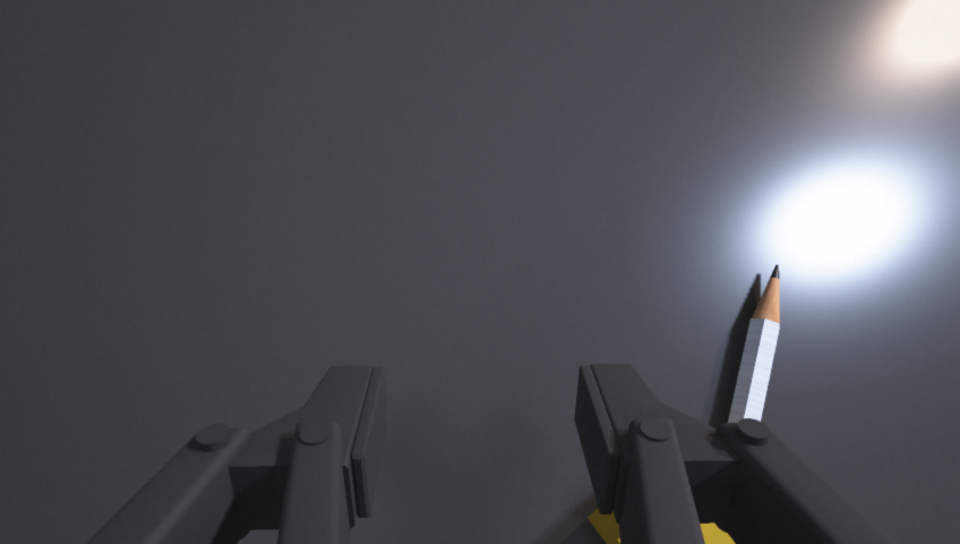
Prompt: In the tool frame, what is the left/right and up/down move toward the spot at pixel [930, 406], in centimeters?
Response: It needs 16.7cm to the right and 6.5cm down.

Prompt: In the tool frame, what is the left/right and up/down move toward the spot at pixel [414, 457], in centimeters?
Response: It needs 2.1cm to the left and 7.1cm down.

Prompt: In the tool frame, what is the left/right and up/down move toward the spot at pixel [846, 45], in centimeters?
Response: It needs 16.3cm to the right and 5.3cm up.

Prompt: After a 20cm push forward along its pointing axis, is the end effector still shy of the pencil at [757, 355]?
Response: nope

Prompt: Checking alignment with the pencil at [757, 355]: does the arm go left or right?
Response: Right, no doubt.

